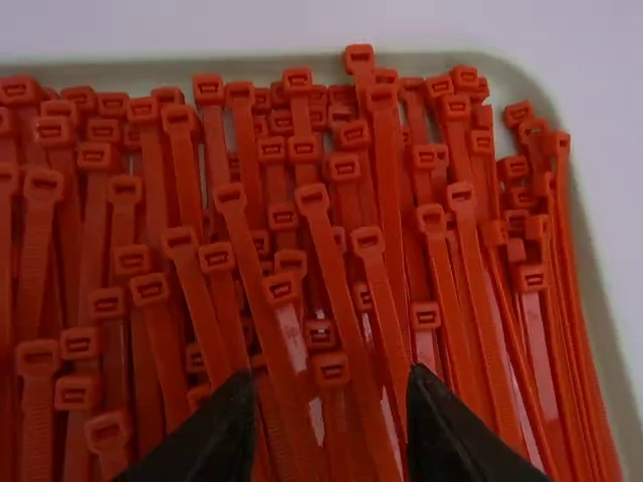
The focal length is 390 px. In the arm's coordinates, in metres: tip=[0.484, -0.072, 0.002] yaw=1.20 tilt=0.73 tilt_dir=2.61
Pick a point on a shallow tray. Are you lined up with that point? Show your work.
Shallow tray: at (131, 69)
Where the gripper would land if lowered straight down: (326, 383)
Error right in the image ≈ -0.061 m
Error up in the image ≈ 0.093 m
Image right, in the arm's axes = (cos(yaw), sin(yaw)) = (cos(1.20), sin(1.20)) = (0.362, 0.932)
Image up, in the arm's axes = (-sin(yaw), cos(yaw)) = (-0.932, 0.362)
Move = error right × image right + error up × image up = -0.061 × (0.362, 0.932) + 0.093 × (-0.932, 0.362) = (-0.109, -0.023) m
New position = tip + move = (0.484, -0.072) + (-0.109, -0.023) = (0.375, -0.095) m
Distance to move = √((-0.109)² + (-0.023)²) = 0.111 m
Lined up (within 0.02 m)? 0.111 ≥ 0.02, so no
